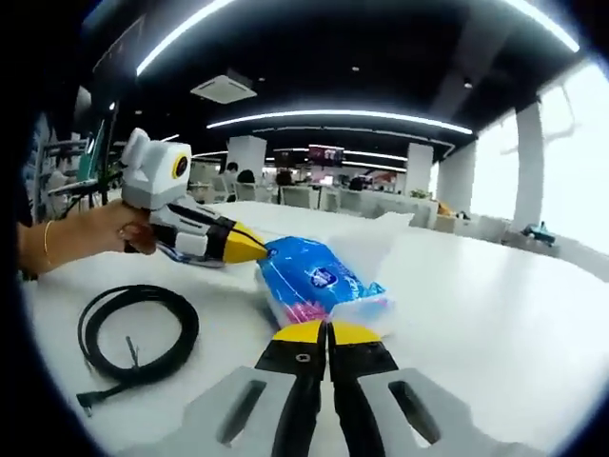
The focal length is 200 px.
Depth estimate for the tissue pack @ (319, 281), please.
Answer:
In camera coordinates, the tissue pack @ (319, 281) has a depth of 165 mm.
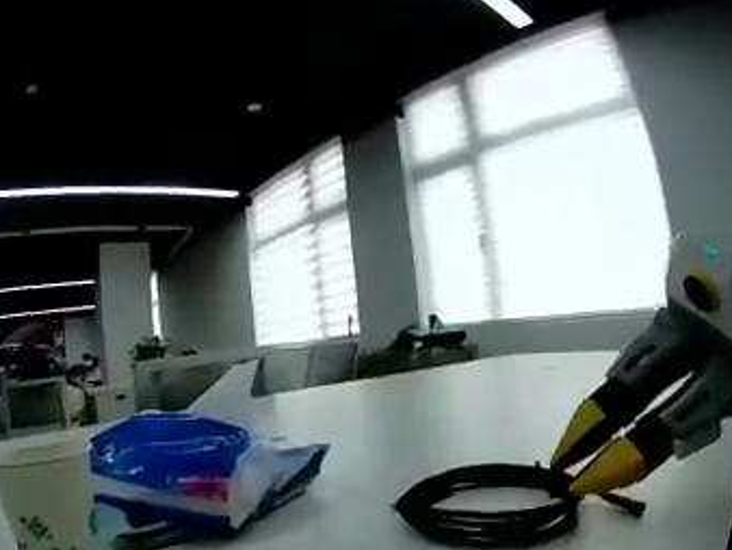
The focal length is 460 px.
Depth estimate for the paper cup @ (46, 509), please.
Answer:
In camera coordinates, the paper cup @ (46, 509) has a depth of 188 mm.
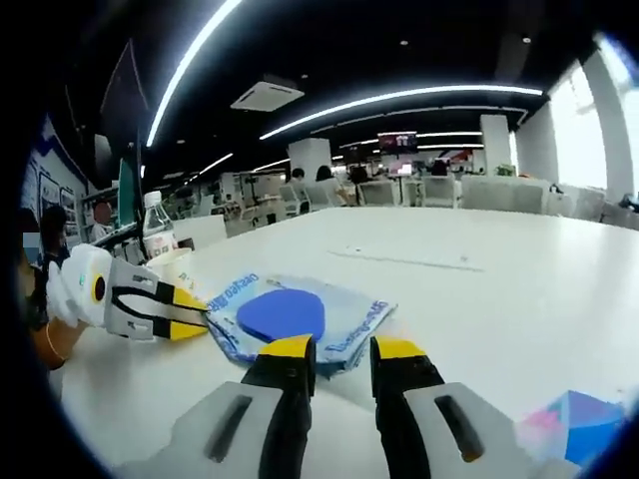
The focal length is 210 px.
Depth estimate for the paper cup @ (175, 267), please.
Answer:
In camera coordinates, the paper cup @ (175, 267) has a depth of 200 mm.
